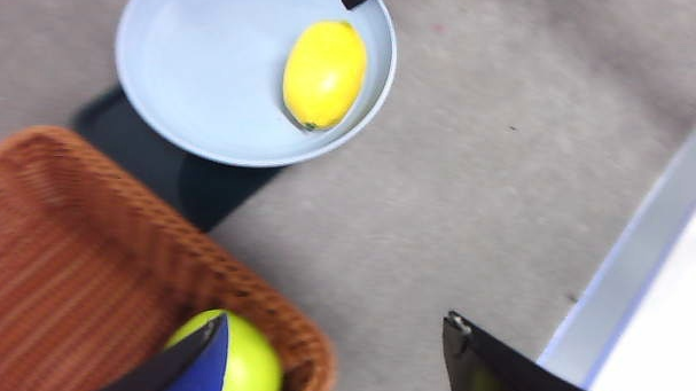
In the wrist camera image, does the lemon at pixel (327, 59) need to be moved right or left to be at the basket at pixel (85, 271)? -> left
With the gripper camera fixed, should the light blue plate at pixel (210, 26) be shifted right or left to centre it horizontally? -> right
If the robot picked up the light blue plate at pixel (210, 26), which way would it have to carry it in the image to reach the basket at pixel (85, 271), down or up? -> down
